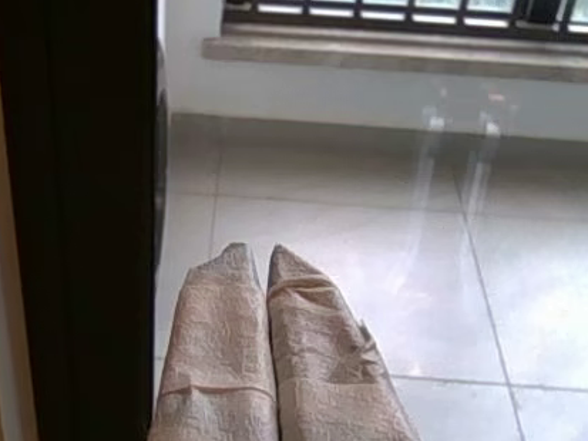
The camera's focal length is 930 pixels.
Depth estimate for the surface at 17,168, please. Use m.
About 0.68 m
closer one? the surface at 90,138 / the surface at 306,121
The surface at 90,138
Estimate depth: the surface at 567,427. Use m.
About 1.62 m
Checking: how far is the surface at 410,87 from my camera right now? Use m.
About 2.13 m
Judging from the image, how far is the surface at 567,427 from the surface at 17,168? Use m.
About 1.22 m
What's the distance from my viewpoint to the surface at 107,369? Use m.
About 0.80 m
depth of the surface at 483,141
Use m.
About 2.20 m
